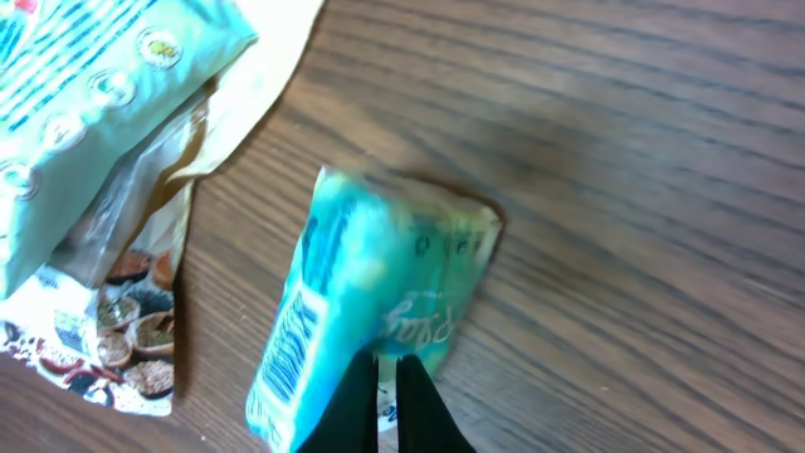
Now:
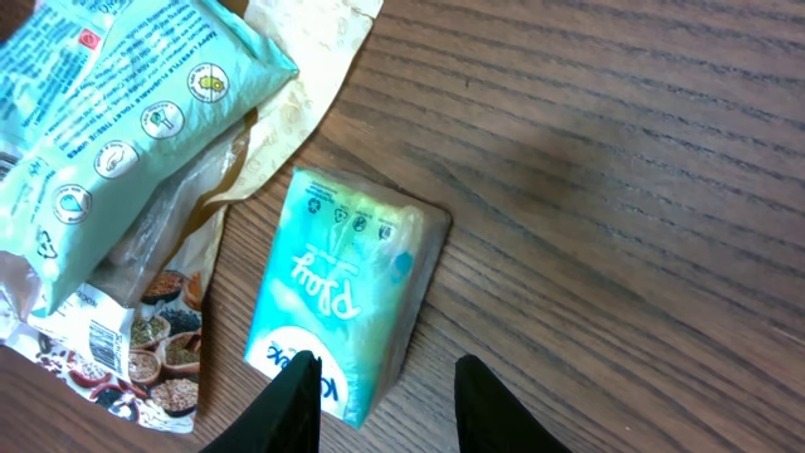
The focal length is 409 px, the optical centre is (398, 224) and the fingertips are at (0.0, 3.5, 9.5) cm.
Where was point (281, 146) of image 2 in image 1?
[243, 116]
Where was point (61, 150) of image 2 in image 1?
[2, 122]
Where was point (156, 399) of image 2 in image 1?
[130, 382]
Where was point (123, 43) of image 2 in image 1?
[63, 5]
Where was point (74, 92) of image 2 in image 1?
[13, 60]
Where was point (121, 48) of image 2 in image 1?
[60, 11]
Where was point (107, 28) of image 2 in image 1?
out of view
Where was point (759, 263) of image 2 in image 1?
[734, 215]
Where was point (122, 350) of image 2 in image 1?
[89, 333]
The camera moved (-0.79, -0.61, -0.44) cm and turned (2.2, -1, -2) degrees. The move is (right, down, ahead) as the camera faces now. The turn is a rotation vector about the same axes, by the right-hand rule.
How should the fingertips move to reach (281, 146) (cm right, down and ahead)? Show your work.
Match in image 1: (243, 116)
Lens distortion: small
Corrected for the turn = (243, 116) rotated by (-2.2, 1, 2) degrees = (256, 128)
Shift in x = 256 - 281 = -25 px
Pixels from centre = 256 - 398 = -142 px
Depth = (focal length * move right - pixels from centre * move ahead) / shift = (409 * (-0.79) - (-142) * (-0.44)) / (-25) = (-323.11 - 62.48) / (-25) = -385.59 / (-25) = 15.4 cm
Right of the camera = (x - centre x) * depth / focal length = (281 - 398) * 15.4 / 409 = -4.4 cm
Down from the camera = (y - centre y) * depth / focal length = (146 - 224) * 15.4 / 409 = -2.9 cm
Offset = (right, down, depth) - fingertips = (-4.4, -2.9, 15.4) - (0.0, 3.5, 9.5) = (-4.4, -6.4, 5.9) cm
If I closed now, would that point be between the fingertips? no
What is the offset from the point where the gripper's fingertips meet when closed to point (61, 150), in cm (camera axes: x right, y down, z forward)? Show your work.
Match in image 1: (2, 122)
Lens distortion: small
Corrected for the turn = (2, 122) rotated by (-2.2, 1, 2) degrees = (23, 127)
Shift in x = 23 - 61 = -38 px
Pixels from centre = 23 - 398 = -375 px
Depth = (focal length * move right - pixels from centre * move ahead) / shift = (409 * (-0.79) - (-375) * (-0.44)) / (-38) = (-323.11 - 165) / (-38) = -488.11 / (-38) = 12.8 cm
Right of the camera ≈ -10.7 cm
Down from the camera ≈ -2.4 cm
Offset = (right, down, depth) - fingertips = (-10.7, -2.4, 12.8) - (0.0, 3.5, 9.5) = (-10.7, -5.9, 3.3) cm
If I closed now, would that point be between the fingertips? no
